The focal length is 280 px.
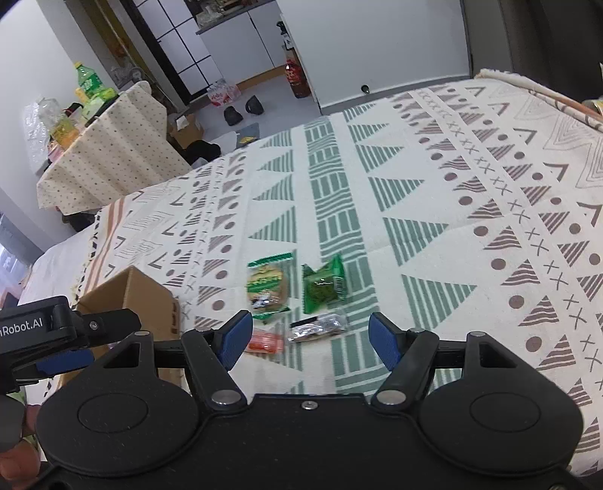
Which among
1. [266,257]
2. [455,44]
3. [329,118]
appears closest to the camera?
[266,257]

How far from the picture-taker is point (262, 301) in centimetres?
30.7

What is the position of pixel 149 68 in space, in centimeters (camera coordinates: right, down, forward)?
(-185.1, -209.0, 238.3)

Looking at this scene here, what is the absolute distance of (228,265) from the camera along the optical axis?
379mm

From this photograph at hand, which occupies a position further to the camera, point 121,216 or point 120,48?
point 120,48

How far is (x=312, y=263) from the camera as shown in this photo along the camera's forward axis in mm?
341

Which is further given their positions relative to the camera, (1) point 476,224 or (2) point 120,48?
(2) point 120,48

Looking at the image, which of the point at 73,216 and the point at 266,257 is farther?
the point at 73,216

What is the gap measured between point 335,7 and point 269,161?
44.34 inches

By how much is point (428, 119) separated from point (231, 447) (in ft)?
1.679

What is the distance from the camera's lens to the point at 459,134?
0.377 metres

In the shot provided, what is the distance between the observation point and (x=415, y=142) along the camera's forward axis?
15.77 inches

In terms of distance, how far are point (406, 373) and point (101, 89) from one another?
1168mm

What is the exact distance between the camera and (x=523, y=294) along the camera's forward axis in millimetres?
216

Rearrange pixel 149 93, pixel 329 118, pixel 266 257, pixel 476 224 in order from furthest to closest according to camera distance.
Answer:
1. pixel 149 93
2. pixel 329 118
3. pixel 266 257
4. pixel 476 224

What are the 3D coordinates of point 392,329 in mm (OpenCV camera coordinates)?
(32, 31, 101)

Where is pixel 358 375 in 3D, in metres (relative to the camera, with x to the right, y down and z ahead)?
(0.045, 0.117, 0.236)

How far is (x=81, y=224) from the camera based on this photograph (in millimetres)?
1144

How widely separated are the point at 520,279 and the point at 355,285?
0.180 meters

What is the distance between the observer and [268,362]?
27.5 cm

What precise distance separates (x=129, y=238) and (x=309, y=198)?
0.464 metres

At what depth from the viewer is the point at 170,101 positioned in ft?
8.989

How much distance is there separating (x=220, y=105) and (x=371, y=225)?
2.474 metres
